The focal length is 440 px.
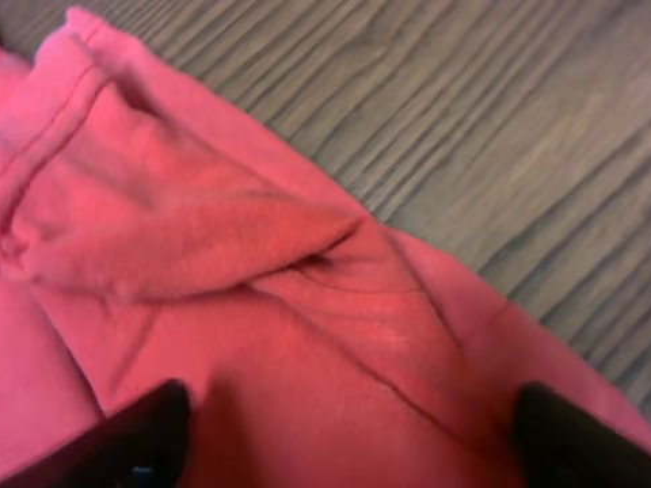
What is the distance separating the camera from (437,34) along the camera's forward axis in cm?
14.7

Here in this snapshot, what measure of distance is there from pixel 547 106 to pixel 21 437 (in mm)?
172

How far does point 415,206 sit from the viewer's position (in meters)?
0.129

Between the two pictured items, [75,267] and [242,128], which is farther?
[242,128]

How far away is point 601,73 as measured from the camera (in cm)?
13.2

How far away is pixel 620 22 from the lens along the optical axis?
0.447ft

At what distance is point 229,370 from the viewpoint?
4.28 inches

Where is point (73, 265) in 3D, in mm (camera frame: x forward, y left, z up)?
(113, 63, -5)

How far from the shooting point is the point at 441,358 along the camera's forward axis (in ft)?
0.332

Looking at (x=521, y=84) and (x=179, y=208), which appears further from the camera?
(x=521, y=84)

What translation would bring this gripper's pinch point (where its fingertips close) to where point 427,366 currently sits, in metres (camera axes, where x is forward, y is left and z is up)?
(0.006, -0.018, 0.006)

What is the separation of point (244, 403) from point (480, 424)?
55 mm

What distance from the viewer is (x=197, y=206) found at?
113mm

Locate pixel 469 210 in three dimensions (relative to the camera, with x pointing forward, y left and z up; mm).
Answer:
(126, -42, 10)

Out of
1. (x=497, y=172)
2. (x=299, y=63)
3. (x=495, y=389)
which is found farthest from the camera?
(x=299, y=63)

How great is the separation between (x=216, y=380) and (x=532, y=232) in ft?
0.305

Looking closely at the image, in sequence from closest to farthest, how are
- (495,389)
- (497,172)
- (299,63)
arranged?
(495,389) < (497,172) < (299,63)

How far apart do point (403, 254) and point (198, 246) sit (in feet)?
0.171

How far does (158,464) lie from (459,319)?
0.240 feet

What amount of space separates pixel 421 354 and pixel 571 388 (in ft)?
0.128

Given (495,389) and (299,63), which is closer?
(495,389)

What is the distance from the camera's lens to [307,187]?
130mm

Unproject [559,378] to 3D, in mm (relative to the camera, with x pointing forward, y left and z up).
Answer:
(104, -58, -33)

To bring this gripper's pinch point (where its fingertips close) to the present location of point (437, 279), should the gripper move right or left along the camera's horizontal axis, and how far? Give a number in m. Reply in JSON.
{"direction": "right", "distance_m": 0.024}

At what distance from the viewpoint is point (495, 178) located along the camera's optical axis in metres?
0.128

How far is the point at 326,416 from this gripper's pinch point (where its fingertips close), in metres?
0.011

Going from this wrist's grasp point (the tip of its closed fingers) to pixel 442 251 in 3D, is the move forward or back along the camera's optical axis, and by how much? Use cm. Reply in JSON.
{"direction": "forward", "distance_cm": 2.8}
